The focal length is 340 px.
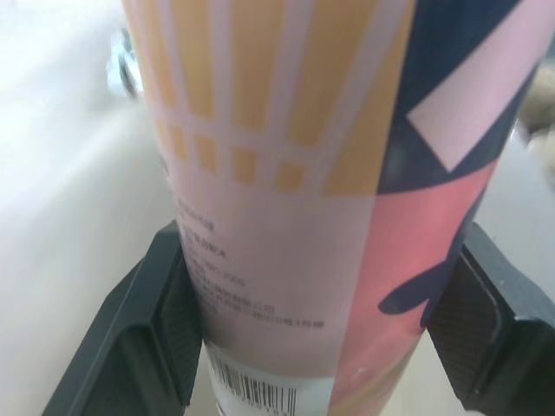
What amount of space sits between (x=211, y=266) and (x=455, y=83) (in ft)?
0.14

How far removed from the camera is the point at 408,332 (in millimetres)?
63

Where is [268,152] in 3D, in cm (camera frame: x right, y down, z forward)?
(-0.1, -0.8, 4.7)

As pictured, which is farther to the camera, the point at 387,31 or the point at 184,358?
the point at 184,358

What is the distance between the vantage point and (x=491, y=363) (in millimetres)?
59

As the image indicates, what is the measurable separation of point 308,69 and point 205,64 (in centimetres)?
1.4

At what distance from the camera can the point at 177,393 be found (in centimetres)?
6.5

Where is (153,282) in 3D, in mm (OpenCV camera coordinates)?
(-23, 13, 61)

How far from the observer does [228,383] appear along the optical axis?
72 mm

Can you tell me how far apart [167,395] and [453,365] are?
0.06 meters

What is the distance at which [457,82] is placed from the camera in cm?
4.2

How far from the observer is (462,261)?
0.211 feet

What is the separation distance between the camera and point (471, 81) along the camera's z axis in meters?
0.04

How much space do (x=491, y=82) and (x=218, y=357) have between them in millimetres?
67

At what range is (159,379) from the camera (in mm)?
61

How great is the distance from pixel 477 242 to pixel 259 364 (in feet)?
0.16

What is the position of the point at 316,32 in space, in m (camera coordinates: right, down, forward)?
(0.004, -0.020, 0.038)

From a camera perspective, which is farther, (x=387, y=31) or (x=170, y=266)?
(x=170, y=266)

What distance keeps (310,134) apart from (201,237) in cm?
2.4

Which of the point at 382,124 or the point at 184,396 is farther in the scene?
the point at 184,396

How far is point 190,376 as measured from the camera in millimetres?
68
